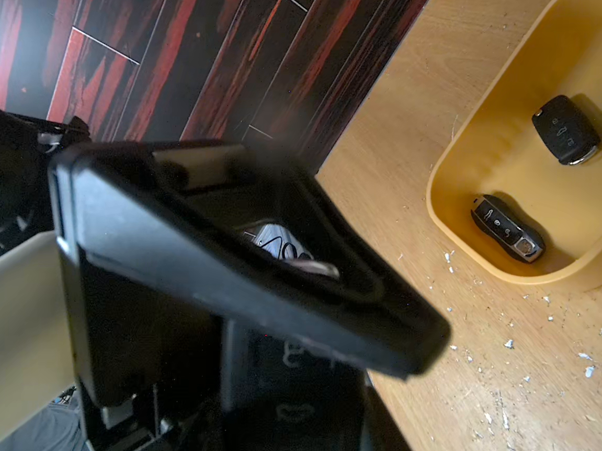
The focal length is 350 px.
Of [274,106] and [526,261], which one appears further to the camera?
[274,106]

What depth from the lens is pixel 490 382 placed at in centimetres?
32.7

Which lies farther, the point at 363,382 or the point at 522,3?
the point at 522,3

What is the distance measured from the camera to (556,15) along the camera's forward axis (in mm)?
321

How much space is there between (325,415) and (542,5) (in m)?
0.505

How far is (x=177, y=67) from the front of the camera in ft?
2.048

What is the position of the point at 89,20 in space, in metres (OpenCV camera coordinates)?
(-0.356, -0.321, 0.552)

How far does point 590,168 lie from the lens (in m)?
0.311

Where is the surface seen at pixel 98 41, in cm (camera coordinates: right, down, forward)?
(-35.0, -29.7, 57.1)

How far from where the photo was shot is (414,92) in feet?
1.798

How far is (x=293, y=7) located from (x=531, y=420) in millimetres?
638

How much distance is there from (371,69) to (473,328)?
533 mm

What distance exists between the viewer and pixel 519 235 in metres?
0.325

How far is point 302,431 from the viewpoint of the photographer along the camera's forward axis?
0.261ft

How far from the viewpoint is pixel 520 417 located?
300mm

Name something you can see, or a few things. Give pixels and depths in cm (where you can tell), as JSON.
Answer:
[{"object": "car key", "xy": [288, 409], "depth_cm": 7.9}, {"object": "storage box", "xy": [586, 252]}]

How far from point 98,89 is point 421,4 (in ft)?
2.060

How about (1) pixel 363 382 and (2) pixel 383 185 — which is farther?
(2) pixel 383 185
